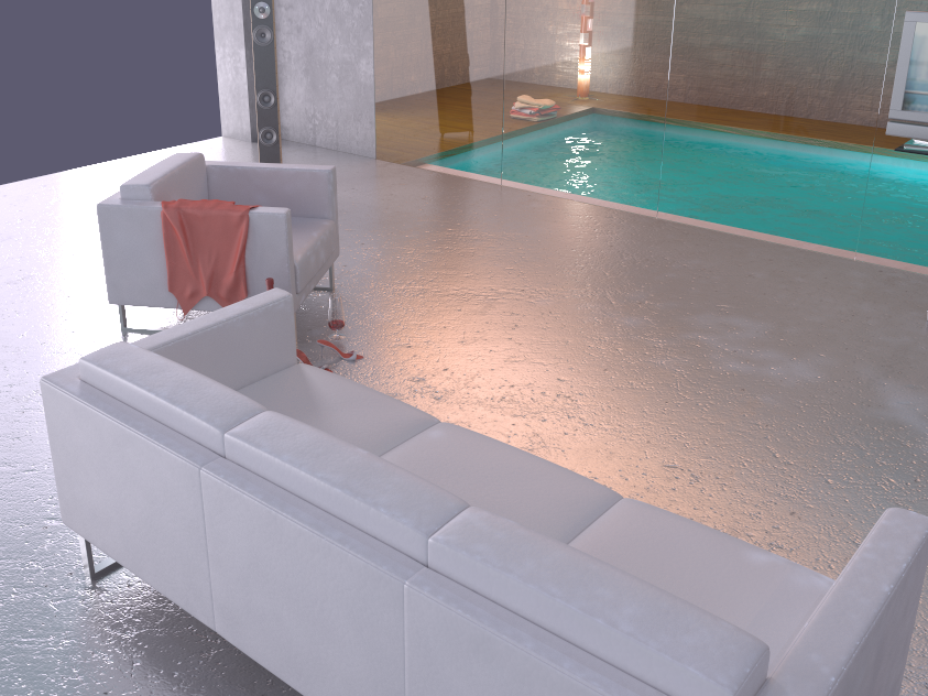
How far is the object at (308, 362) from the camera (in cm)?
472.6
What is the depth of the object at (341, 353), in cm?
485.9
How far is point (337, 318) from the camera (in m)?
5.01
